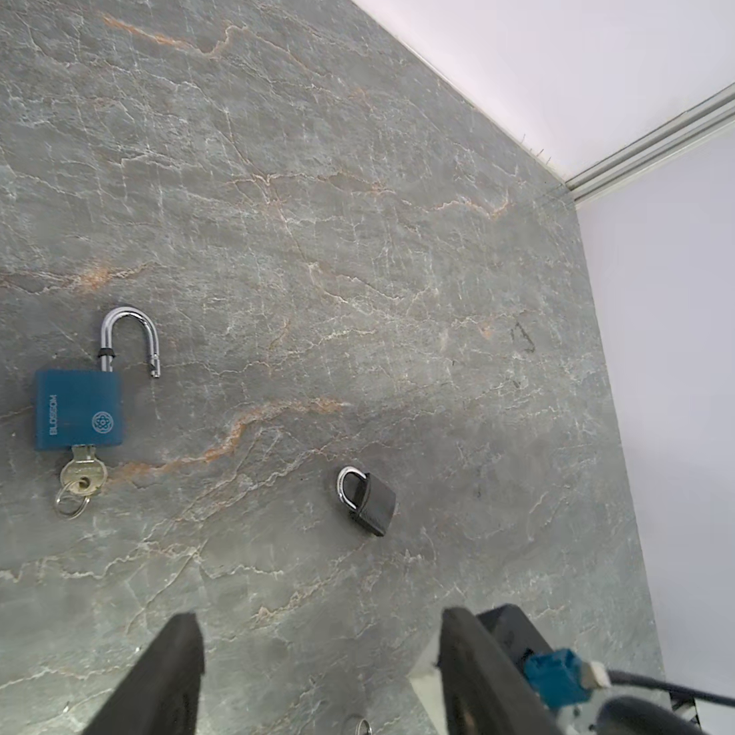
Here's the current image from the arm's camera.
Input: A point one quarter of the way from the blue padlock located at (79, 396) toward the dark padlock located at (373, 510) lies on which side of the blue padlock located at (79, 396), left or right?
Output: right
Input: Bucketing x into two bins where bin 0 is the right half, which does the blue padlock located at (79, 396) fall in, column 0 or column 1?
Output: column 1
